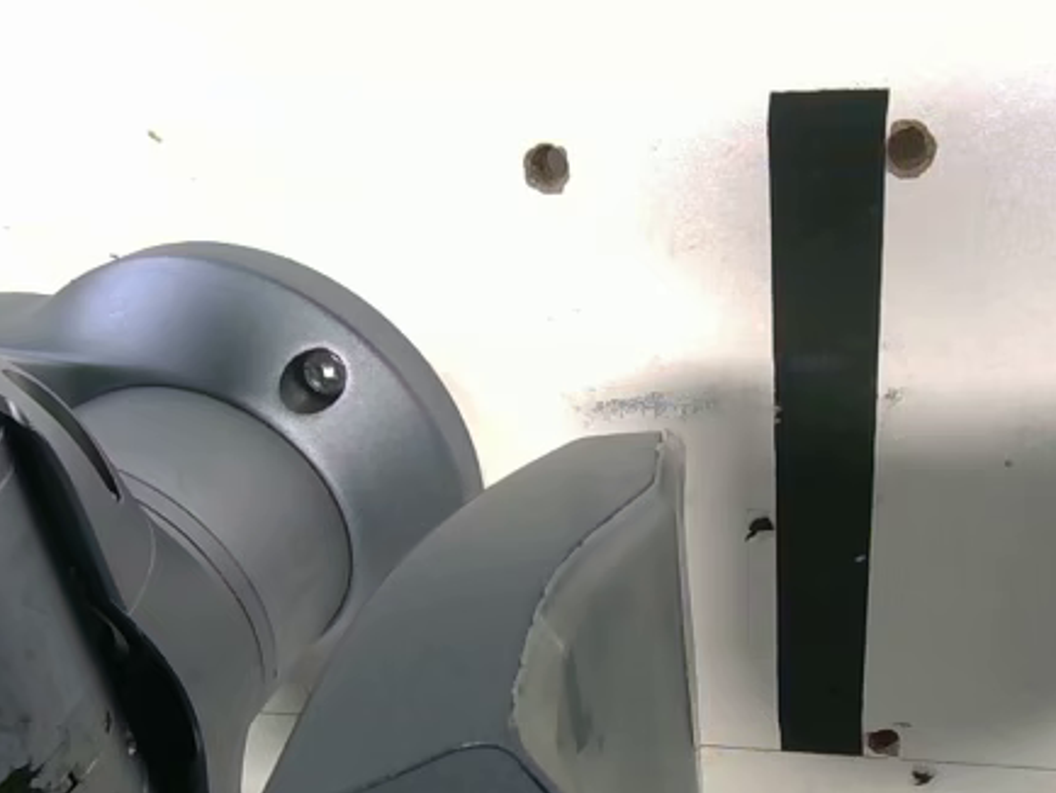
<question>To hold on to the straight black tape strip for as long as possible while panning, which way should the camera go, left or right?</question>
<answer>Right</answer>
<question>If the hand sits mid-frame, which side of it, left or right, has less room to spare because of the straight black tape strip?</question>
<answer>Right</answer>
